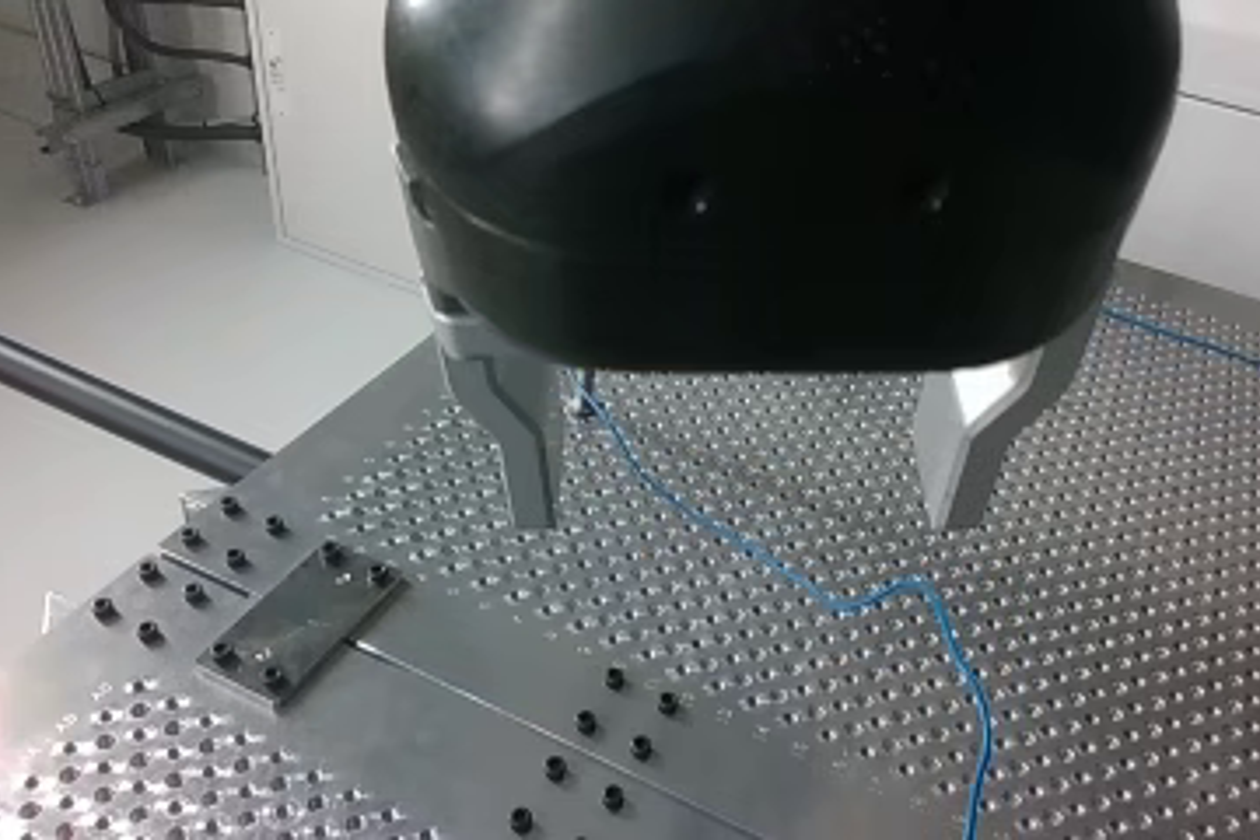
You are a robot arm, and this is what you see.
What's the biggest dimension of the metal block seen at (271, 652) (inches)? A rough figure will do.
My estimate is 4 inches.
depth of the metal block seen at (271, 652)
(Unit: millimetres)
Looks like 520 millimetres.
